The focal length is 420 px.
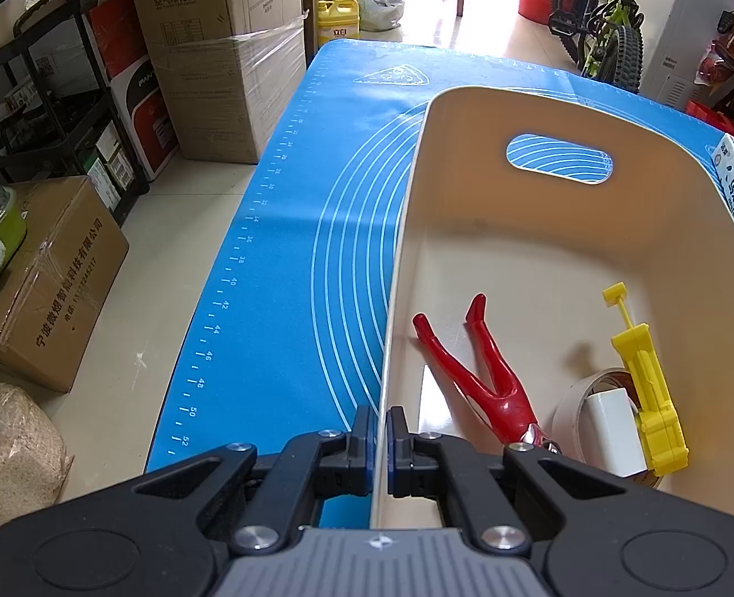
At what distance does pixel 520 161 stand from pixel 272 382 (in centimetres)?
29.5

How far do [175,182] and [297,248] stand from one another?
87.0cm

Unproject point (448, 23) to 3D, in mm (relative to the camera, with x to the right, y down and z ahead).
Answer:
(355, -1244, 1581)

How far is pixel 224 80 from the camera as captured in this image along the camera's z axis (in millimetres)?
816

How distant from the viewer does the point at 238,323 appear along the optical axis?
272mm

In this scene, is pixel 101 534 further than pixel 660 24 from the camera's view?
No

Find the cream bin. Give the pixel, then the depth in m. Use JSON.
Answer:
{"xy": [562, 110], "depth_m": 0.231}

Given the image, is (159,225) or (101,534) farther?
(159,225)

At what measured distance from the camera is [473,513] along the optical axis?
6.2 cm

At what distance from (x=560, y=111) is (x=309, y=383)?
236mm

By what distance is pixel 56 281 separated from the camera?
0.637 meters

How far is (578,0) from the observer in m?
1.214

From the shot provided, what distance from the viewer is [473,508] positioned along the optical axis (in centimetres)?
6.3

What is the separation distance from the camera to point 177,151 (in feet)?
3.475

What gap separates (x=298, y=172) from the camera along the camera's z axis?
35.0 cm

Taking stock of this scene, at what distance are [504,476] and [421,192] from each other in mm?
217

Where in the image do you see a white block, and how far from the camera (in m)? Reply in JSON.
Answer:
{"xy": [615, 431], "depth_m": 0.188}

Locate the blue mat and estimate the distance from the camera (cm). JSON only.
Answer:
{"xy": [291, 262], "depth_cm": 29.8}

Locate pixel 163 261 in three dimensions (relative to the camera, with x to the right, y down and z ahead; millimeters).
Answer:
(-454, -85, 860)

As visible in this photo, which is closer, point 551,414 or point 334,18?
point 551,414
